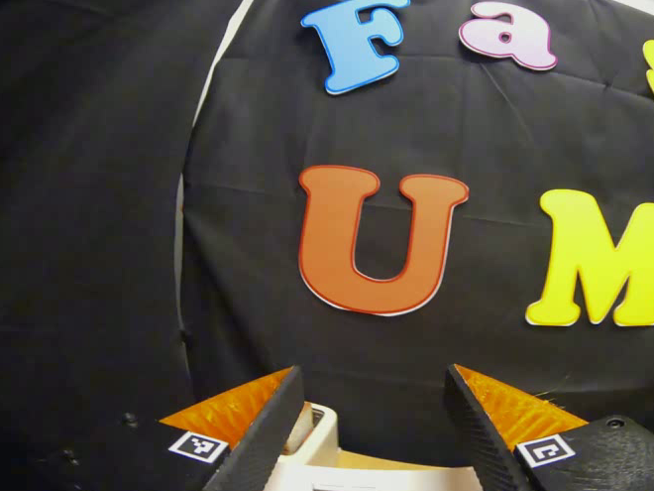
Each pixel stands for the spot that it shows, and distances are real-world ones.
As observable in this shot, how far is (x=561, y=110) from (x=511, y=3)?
1.275ft

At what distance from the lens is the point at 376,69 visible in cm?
59.1

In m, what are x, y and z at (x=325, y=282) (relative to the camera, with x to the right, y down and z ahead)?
(-0.004, 0.082, 0.619)

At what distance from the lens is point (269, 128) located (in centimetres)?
65.5

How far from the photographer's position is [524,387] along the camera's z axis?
0.49 m

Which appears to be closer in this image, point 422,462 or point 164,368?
point 422,462

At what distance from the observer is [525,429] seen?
7.3 centimetres

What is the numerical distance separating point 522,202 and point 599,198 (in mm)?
179

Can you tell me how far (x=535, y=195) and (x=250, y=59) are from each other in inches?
30.41

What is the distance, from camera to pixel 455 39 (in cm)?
53.3

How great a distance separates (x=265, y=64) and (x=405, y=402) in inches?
36.87

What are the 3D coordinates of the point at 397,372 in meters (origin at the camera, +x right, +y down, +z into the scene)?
(0.131, 0.290, 0.575)

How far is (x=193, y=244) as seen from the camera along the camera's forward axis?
2.224 ft

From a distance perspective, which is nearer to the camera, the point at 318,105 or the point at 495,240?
the point at 495,240

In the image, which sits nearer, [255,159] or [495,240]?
[495,240]

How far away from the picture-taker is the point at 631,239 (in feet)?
1.39

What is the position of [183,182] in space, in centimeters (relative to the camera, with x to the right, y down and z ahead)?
(-34.2, -16.0, 67.7)

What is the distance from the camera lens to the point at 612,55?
38.9 cm

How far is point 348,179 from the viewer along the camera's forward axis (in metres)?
0.61

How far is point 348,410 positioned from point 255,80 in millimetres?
881

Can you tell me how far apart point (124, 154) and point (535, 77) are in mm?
893

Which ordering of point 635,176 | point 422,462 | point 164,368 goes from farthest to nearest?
point 164,368, point 422,462, point 635,176

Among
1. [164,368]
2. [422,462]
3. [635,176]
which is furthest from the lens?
[164,368]
